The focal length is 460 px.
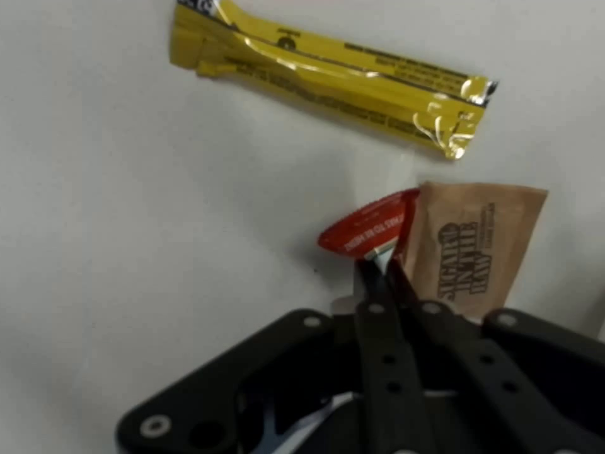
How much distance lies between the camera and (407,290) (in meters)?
0.140

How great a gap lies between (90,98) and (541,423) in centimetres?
15.1

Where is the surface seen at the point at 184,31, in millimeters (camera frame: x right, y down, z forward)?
(-35, -58, 138)

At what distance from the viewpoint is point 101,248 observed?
0.174 metres

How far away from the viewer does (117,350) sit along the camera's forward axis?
0.636ft

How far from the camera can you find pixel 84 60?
146 millimetres

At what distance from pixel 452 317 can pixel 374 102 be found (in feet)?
0.237

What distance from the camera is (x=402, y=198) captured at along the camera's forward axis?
0.521 ft

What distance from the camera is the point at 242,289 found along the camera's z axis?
18.7 cm

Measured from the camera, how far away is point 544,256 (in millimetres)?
195

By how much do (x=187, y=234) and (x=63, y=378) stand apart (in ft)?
0.292

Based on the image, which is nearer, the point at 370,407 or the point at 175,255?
the point at 370,407

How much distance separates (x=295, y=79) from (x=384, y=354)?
0.290 ft

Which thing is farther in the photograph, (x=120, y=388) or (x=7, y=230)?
(x=120, y=388)

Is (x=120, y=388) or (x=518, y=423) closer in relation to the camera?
(x=518, y=423)

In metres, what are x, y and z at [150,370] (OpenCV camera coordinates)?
(-0.066, 0.062, 0.200)

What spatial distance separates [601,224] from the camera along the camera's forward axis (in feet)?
0.626
